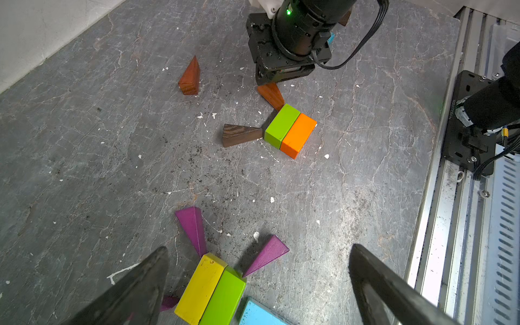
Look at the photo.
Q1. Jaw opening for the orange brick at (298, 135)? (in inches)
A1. 1.2 inches

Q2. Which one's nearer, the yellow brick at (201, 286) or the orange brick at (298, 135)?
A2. the yellow brick

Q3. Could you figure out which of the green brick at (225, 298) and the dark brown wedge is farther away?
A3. the dark brown wedge

